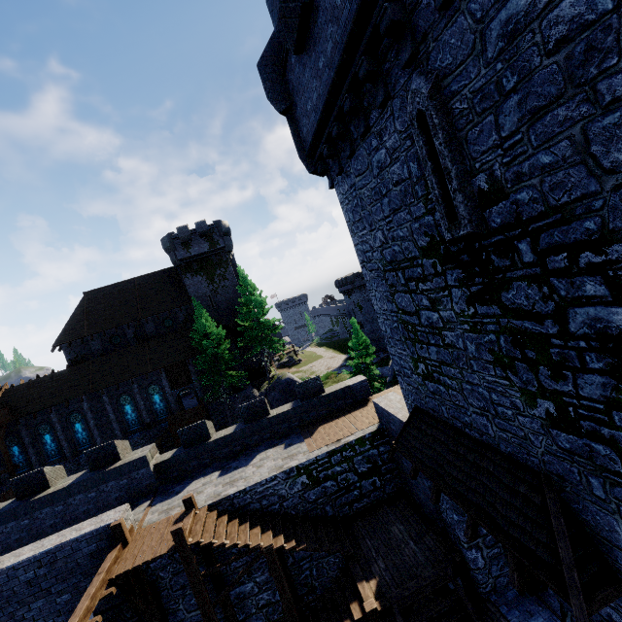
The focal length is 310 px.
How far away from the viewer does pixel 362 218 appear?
8656mm

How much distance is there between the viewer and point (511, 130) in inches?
154

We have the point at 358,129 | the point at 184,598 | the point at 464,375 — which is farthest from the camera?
the point at 184,598

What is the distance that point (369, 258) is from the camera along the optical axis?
9.09 metres

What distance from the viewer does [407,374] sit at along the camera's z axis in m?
9.27

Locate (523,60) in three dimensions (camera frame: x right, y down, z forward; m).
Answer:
(2.41, -2.84, 3.53)

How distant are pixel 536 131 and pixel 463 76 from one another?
1435 millimetres

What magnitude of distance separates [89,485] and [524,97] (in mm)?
18583

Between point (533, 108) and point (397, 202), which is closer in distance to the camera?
point (533, 108)

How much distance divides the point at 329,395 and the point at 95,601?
424 inches

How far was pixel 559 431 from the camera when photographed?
4.74 meters

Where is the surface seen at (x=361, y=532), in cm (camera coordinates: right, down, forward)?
(186, 821, 1155)

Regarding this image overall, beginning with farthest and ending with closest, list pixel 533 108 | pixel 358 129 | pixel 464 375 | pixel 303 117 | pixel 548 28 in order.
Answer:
pixel 303 117 → pixel 358 129 → pixel 464 375 → pixel 533 108 → pixel 548 28

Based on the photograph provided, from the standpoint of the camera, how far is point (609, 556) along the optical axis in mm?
4617

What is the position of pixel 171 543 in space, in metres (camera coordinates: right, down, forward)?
(-4.32, 7.21, 9.63)

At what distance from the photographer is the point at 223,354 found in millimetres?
33062

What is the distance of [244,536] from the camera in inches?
404

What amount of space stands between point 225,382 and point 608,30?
113 feet

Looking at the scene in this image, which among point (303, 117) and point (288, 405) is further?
point (288, 405)

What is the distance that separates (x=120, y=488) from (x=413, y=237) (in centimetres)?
1584

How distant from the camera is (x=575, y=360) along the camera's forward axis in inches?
162

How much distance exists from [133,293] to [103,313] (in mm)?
3888

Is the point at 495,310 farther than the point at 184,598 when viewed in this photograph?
No
